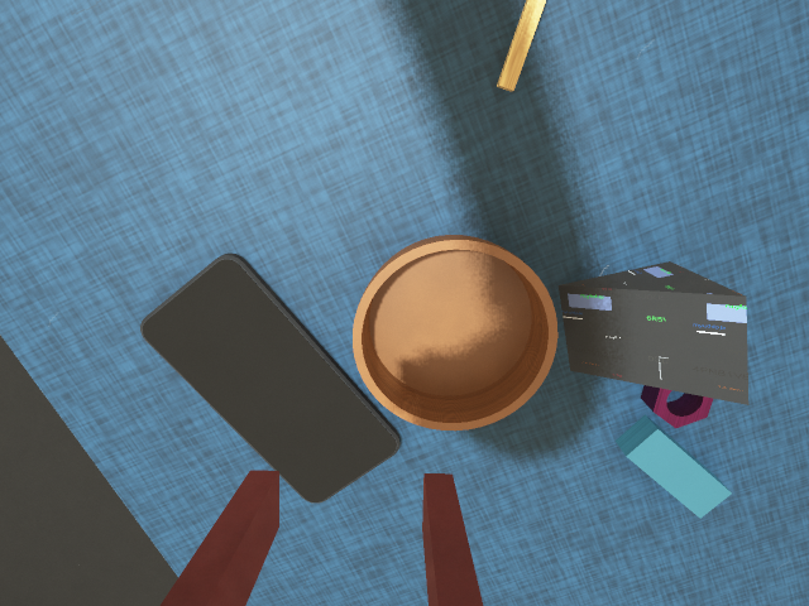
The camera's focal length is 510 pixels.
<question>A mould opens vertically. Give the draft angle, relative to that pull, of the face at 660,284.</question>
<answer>0°</answer>
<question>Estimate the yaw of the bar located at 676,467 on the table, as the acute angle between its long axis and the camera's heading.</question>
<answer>49°</answer>
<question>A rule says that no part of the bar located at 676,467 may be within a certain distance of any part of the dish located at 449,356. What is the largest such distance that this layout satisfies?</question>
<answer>8.1 centimetres</answer>
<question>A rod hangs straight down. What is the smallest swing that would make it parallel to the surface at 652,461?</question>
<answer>90°</answer>
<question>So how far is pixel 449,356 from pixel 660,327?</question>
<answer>11.1 centimetres</answer>
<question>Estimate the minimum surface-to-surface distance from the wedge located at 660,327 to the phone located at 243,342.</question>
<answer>11.0 centimetres</answer>
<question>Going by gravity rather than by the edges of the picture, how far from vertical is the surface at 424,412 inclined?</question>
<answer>4°</answer>
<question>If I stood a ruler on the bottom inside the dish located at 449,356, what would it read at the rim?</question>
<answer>2.7 centimetres</answer>
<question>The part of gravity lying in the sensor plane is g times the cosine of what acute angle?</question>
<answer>72°</answer>
